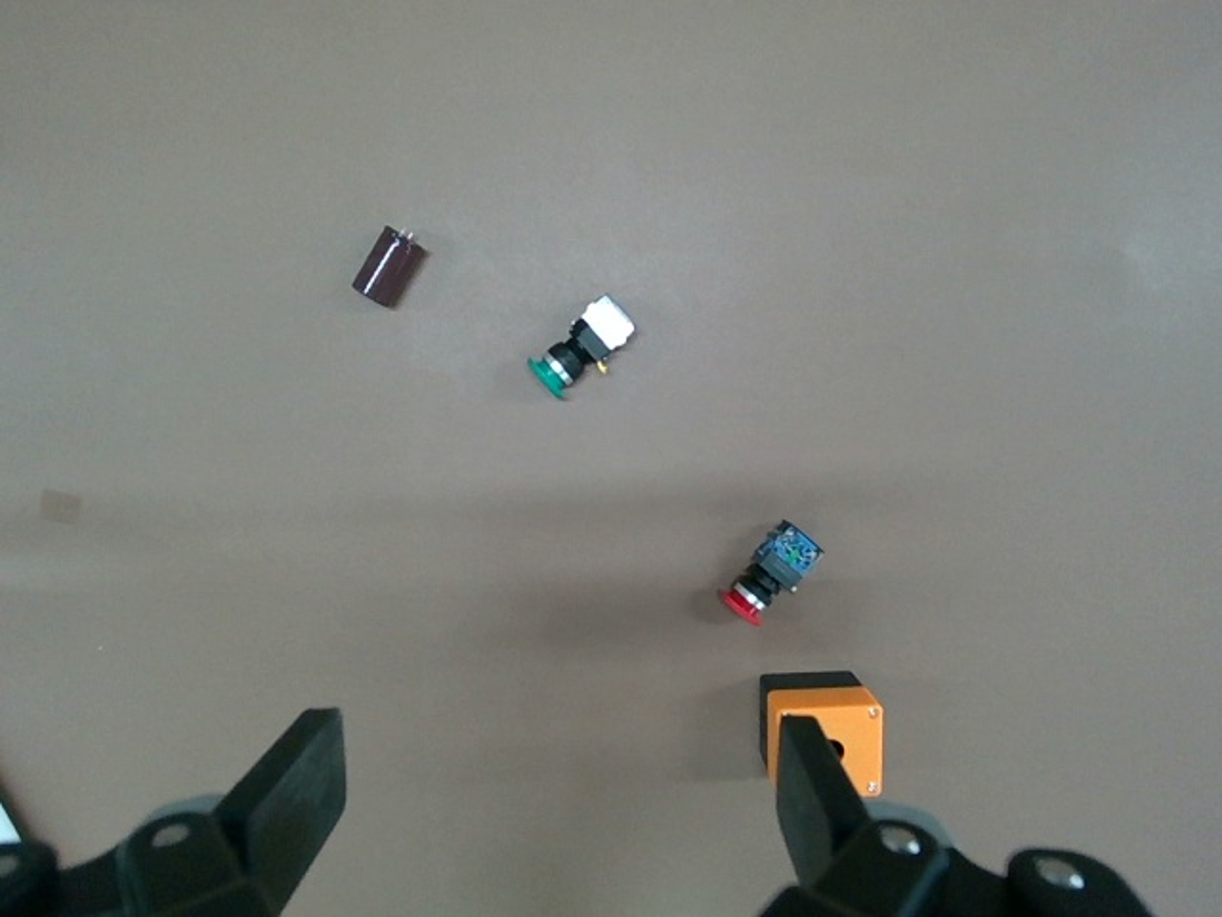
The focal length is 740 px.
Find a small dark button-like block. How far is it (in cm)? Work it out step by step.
Location: (396, 256)
Edges: (371, 297), (410, 234)
Apparent size = √((410 − 371)² + (297 − 234)²) = 74 px
Physical size ≈ 5.3 cm
Distance from the camera = focal length × physical size / apparent size = 740 × 5.3 / 74 = 53.0 cm
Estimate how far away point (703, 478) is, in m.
0.570
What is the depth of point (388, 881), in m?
0.612
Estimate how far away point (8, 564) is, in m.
0.574
